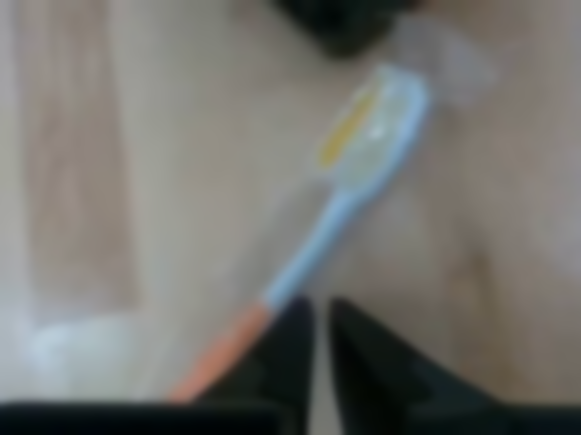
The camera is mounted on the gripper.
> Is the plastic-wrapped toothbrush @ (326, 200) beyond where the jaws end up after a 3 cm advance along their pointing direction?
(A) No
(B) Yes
A
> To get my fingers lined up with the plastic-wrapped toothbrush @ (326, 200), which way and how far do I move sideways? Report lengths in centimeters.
Right 0.2 cm.
